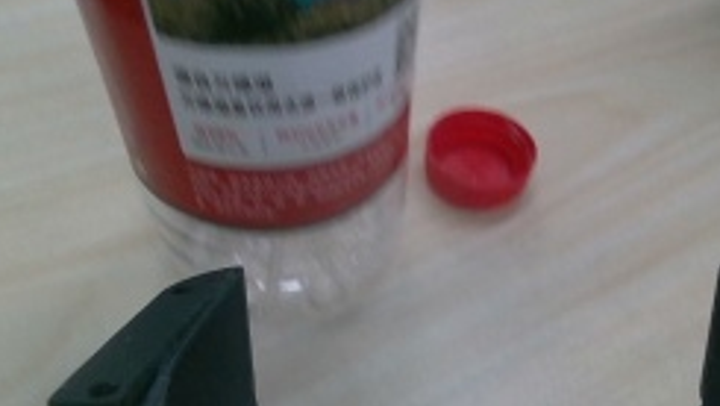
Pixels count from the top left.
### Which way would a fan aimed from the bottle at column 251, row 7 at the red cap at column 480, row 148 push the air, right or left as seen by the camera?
right

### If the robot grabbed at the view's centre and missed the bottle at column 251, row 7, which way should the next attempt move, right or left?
left

